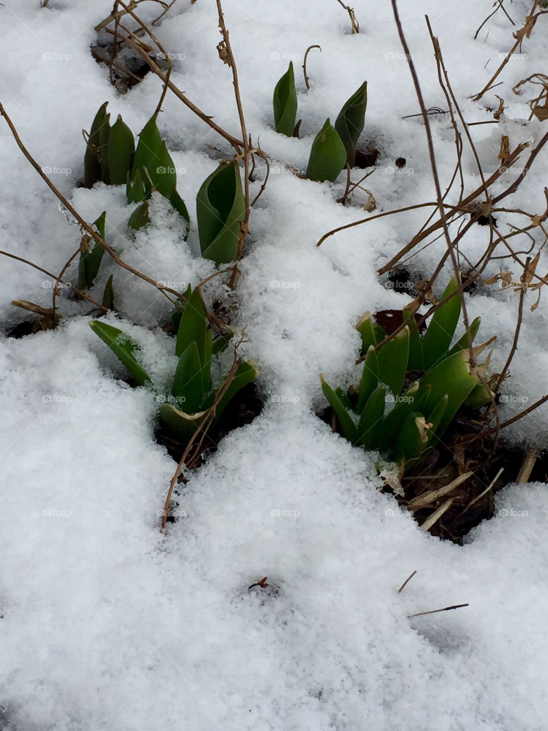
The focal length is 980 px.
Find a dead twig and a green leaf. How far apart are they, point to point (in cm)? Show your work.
Dead twig: at (438, 610), depth ≈ 72.7 cm
Green leaf: at (221, 213), depth ≈ 86.4 cm
Gap in the image plane ≈ 35.9 cm
Depth gap = 86.4 - 72.7 = 13.7 cm
Distance = √(gap in the image plane² + depth gap²) = √(35.9² + 13.7²) = 38.4 cm
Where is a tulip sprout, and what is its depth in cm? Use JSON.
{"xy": [407, 394], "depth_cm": 79.1}
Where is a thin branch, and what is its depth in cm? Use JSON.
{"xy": [305, 64], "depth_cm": 104.6}
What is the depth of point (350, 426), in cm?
81.1
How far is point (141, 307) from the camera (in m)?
0.884
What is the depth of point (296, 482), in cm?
78.9
